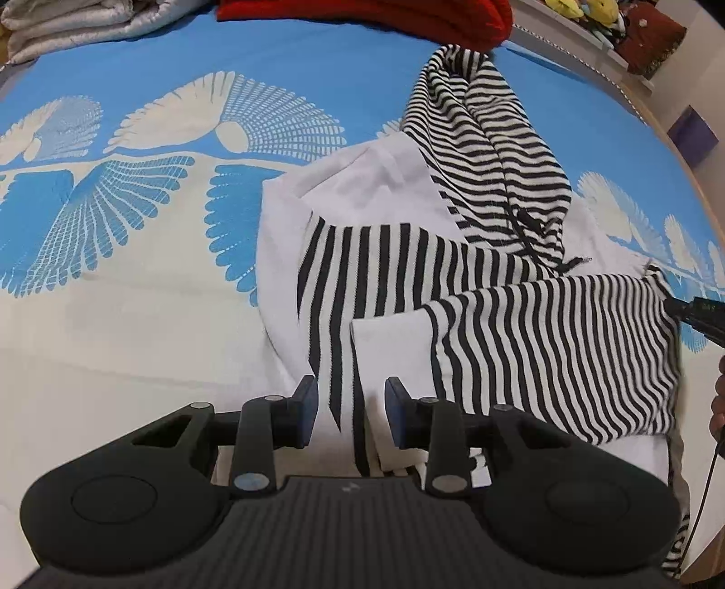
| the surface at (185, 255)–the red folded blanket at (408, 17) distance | 57 cm |
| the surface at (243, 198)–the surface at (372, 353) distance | 17 cm |
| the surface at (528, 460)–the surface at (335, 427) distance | 16 cm |
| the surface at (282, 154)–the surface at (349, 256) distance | 13 cm |
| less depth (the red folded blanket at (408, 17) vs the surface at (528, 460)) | the surface at (528, 460) |
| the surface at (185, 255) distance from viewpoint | 23 cm |
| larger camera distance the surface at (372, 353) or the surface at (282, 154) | the surface at (282, 154) |
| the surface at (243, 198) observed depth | 27 cm |
